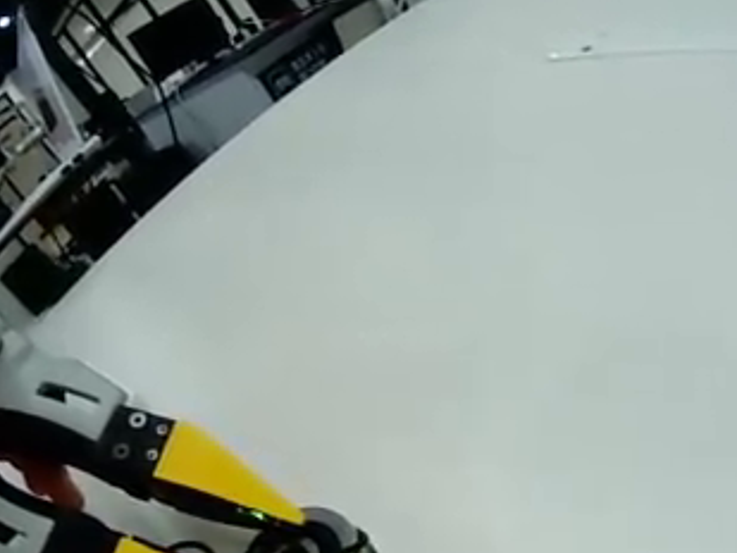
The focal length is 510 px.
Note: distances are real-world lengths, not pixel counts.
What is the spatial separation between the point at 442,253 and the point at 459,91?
0.233 metres

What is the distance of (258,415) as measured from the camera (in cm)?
21.3

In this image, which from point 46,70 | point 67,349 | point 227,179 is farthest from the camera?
point 46,70

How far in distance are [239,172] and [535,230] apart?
383 mm

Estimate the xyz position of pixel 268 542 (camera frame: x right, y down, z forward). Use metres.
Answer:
(-0.028, 0.078, 0.131)

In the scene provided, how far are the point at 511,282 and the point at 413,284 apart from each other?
0.161 ft

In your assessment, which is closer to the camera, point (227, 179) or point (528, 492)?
point (528, 492)

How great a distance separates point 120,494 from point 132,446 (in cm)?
10.8

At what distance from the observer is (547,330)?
0.590ft

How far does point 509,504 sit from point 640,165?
0.604ft

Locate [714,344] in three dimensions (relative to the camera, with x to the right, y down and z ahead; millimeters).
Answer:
(117, 18, 140)

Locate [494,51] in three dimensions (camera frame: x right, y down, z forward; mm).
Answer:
(135, -232, 473)

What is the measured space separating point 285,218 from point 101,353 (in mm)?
178

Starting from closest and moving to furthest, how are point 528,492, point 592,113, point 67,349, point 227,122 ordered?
point 528,492
point 592,113
point 67,349
point 227,122

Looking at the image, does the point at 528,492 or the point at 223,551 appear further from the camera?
the point at 223,551

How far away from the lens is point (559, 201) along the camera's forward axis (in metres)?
0.236

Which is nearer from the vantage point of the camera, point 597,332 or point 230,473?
point 230,473

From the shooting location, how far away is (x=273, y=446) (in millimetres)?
195

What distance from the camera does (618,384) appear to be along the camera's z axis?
0.486 ft

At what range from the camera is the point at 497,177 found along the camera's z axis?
27.9 centimetres

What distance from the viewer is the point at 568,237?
0.214 metres

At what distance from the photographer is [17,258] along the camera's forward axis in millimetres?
3084

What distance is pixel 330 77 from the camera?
2.328 ft
